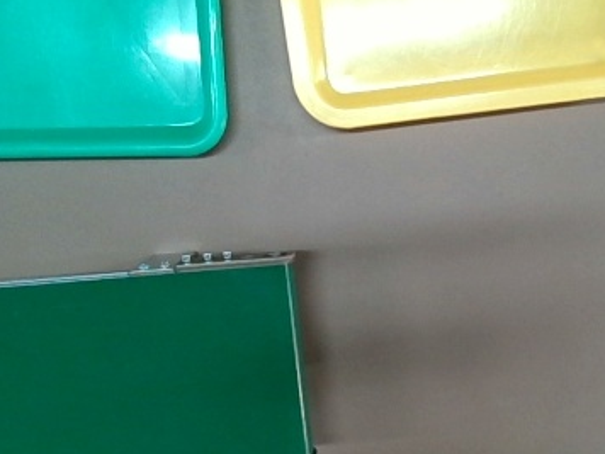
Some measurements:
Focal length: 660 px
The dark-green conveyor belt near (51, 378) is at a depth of 0.488 m.
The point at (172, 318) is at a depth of 0.473 m.
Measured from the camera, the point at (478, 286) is 0.515 m away.
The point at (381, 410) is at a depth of 0.539 m.
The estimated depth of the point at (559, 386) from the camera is 0.520 m.
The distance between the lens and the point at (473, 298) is 0.516 m.
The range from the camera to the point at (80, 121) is 0.527 m.
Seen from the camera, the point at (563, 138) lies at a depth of 0.490 m.
